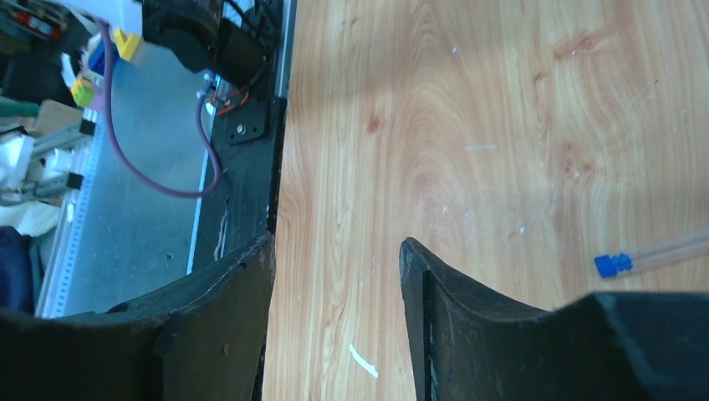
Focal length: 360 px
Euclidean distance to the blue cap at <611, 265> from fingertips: 17 cm
